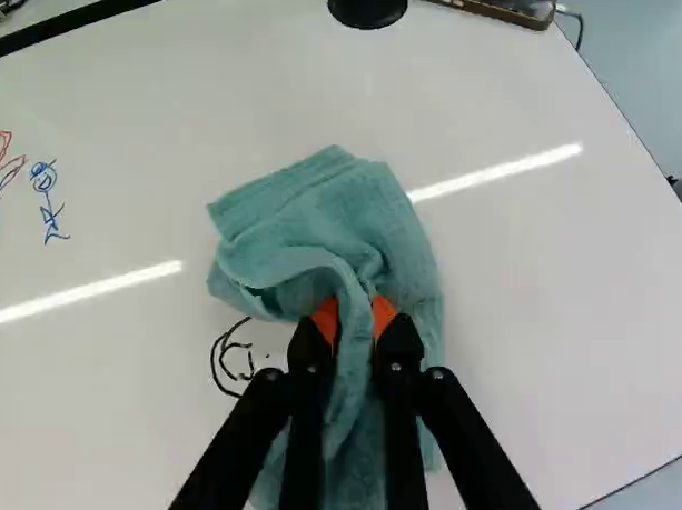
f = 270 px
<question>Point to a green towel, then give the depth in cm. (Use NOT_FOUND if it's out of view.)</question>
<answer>(395, 212), 16.8 centimetres</answer>
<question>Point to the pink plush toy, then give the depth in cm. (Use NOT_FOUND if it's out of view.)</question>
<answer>NOT_FOUND</answer>
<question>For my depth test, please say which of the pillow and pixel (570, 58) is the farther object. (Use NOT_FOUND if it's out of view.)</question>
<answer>NOT_FOUND</answer>
